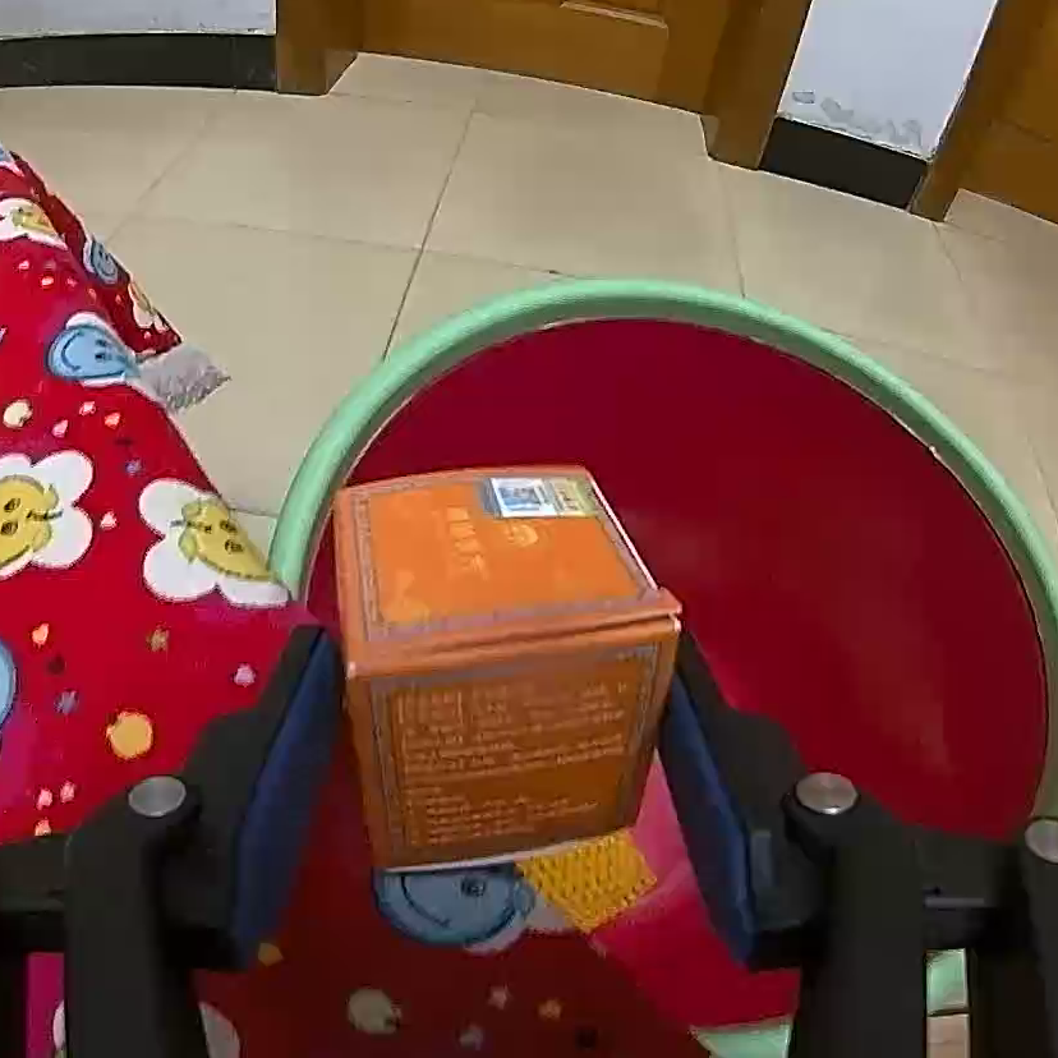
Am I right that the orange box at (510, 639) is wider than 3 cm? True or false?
True
